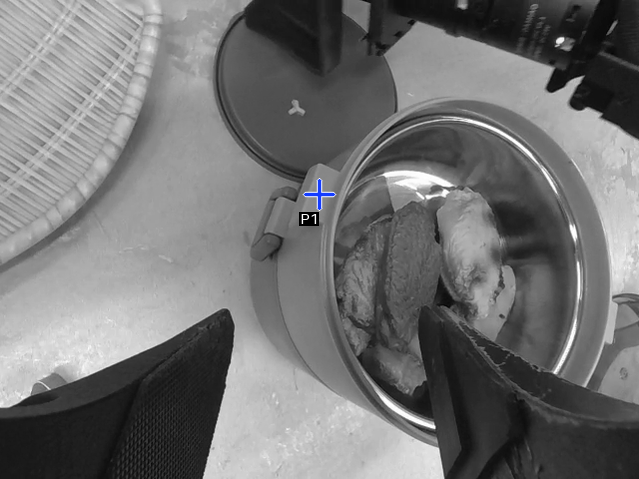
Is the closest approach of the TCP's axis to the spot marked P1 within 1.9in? yes
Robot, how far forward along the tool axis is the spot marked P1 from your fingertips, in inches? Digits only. 1.2
